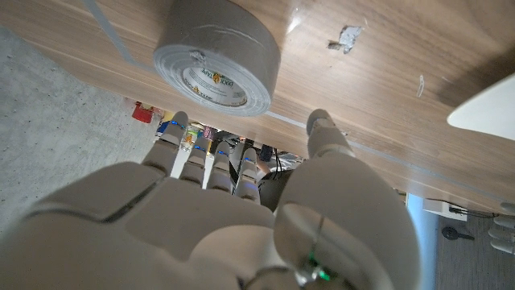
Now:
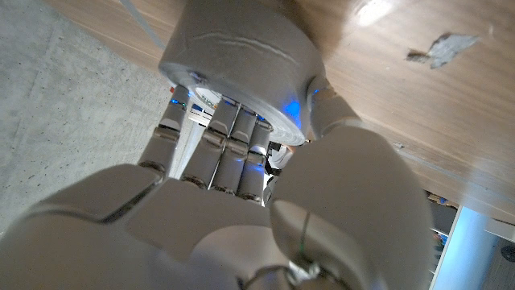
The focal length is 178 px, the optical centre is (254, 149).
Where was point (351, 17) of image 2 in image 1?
[288, 18]
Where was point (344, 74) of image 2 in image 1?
[292, 68]
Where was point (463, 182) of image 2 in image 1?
[395, 162]
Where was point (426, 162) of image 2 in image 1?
[366, 147]
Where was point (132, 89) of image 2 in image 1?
[89, 114]
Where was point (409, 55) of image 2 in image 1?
[329, 45]
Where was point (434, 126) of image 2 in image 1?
[360, 106]
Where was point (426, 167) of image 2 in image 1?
[368, 154]
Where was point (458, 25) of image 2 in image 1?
[348, 19]
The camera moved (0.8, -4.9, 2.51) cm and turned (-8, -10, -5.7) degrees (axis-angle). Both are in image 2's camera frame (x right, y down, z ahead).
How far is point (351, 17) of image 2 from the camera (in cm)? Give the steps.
Same point in image 1: (288, 18)
Lens distortion: small, but non-square pixels can throw off triangulation
Estimated depth ≈ 10.9 cm
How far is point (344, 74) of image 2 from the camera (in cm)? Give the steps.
Same point in image 1: (292, 68)
Lens distortion: small, but non-square pixels can throw off triangulation
Estimated depth ≈ 16.6 cm
